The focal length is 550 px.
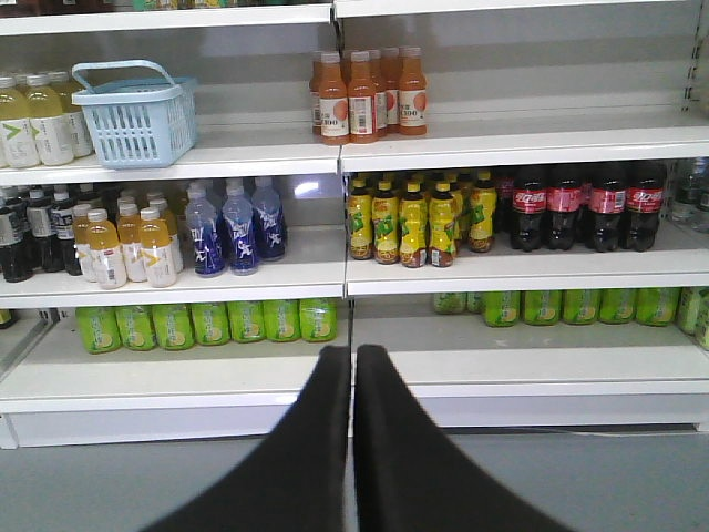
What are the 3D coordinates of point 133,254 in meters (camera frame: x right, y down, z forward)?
(-0.522, 0.003, 1.305)

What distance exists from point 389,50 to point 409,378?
0.793 meters

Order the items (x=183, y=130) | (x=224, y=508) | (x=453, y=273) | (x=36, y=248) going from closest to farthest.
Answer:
(x=224, y=508), (x=183, y=130), (x=453, y=273), (x=36, y=248)

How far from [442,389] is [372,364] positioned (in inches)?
50.66

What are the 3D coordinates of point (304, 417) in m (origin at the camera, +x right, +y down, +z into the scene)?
(-0.008, 0.026, 0.088)

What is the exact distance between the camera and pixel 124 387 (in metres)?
1.390

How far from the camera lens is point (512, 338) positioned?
4.924 ft

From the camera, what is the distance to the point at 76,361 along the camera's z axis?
1496 mm

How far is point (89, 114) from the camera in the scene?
1092 mm

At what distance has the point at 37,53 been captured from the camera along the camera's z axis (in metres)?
1.431

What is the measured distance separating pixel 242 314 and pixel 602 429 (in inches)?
38.15

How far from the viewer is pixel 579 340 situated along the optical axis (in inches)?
58.39

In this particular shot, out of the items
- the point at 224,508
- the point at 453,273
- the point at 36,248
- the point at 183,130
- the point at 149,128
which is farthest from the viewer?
the point at 36,248

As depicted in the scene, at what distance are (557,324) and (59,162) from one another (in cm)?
131.3

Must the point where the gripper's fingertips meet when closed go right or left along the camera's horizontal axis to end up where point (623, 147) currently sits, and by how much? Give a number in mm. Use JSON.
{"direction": "right", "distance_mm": 553}

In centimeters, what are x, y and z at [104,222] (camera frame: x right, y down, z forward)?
(-56.9, -7.1, 125.9)

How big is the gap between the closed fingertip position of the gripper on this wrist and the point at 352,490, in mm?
20

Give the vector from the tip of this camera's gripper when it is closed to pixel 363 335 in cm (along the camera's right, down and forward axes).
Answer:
(2.2, 20.0, 142.7)

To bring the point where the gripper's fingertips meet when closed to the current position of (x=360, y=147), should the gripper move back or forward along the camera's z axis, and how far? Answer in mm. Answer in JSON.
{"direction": "forward", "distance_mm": 1123}

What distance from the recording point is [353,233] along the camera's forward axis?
54.29 inches

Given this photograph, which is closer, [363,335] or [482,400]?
[482,400]

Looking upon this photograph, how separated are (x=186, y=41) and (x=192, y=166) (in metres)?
0.446

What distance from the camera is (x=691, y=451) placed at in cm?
133.6

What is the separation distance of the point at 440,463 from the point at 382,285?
1215 millimetres

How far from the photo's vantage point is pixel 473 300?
62.80 inches

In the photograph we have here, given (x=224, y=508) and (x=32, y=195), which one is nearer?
(x=224, y=508)

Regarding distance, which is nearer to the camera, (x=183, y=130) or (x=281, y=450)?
(x=281, y=450)
